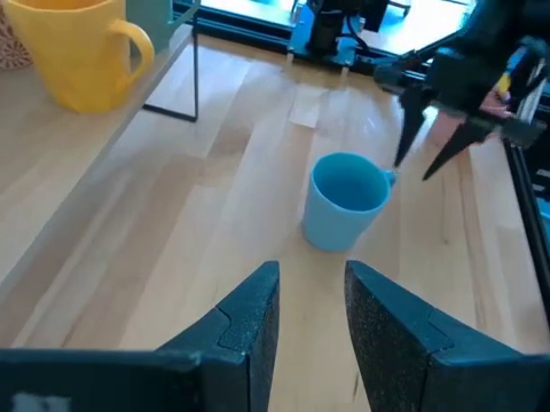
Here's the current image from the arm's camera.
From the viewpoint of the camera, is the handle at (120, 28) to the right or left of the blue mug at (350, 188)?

left

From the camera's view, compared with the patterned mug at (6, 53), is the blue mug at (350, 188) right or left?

right

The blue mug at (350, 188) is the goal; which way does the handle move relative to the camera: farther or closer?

farther

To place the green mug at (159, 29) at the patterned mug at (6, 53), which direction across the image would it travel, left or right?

left

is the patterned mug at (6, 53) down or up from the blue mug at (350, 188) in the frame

up

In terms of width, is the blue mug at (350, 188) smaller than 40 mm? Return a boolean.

false

